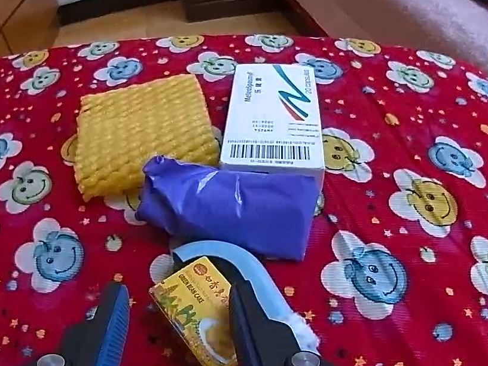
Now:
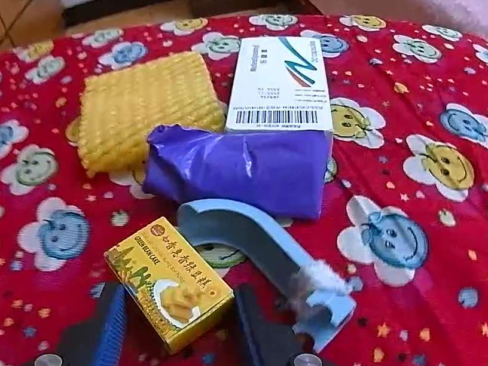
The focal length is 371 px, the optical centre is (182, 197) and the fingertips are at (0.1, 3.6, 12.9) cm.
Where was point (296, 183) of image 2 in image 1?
[284, 225]
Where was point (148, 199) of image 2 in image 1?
[141, 225]
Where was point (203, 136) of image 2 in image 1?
[197, 170]
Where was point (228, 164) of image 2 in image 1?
[220, 201]
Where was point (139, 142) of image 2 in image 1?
[135, 170]
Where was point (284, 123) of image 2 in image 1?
[277, 159]
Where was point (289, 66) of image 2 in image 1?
[283, 96]
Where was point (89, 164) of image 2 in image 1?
[85, 189]
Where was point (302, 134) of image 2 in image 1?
[293, 176]
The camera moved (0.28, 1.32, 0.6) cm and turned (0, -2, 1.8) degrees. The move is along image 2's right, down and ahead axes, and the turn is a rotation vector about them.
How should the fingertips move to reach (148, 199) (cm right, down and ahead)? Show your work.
In image 1: (141, 225)
Lens distortion: small
Without the rotation = (141, 225) rotated by (0, 2, -1.8) degrees = (155, 226)
Shift in y = 226 - 199 = 27 px
Pixels from centre = 226 - 197 = 29 px
Depth = (focal length * move down - pixels from centre * move ahead) / shift = (371 * 1.32 - 29 * 0.6) / 27 = (489.72 - 17.4) / 27 = 472.32 / 27 = 17.5 cm
Right of the camera = (x - centre x) * depth / focal length = (148 - 182) * 17.5 / 371 = -1.6 cm
Down from the camera = (y - centre y) * depth / focal length = (199 - 197) * 17.5 / 371 = 0.1 cm
From the fingertips = (right, down, depth) - fingertips = (-1.6, 0.1, 17.5) - (0.1, 3.6, 12.9) = (-1.7, -3.5, 4.6) cm
Would the fingertips close on that exact spot? no
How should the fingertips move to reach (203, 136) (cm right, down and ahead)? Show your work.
In image 1: (197, 170)
Lens distortion: small
Without the rotation = (197, 170) rotated by (0, 2, -1.8) degrees = (209, 169)
Shift in y = 169 - 136 = 33 px
Pixels from centre = 169 - 197 = -28 px
Depth = (focal length * move down - pixels from centre * move ahead) / shift = (371 * 1.32 - (-28) * 0.6) / 33 = (489.72 - (-16.8)) / 33 = 506.52 / 33 = 15.3 cm
Right of the camera = (x - centre x) * depth / focal length = (203 - 182) * 15.3 / 371 = 0.9 cm
Down from the camera = (y - centre y) * depth / focal length = (136 - 197) * 15.3 / 371 = -2.5 cm
From the fingertips = (right, down, depth) - fingertips = (0.9, -2.5, 15.3) - (0.1, 3.6, 12.9) = (0.8, -6.1, 2.4) cm
Would the fingertips close on that exact spot? no
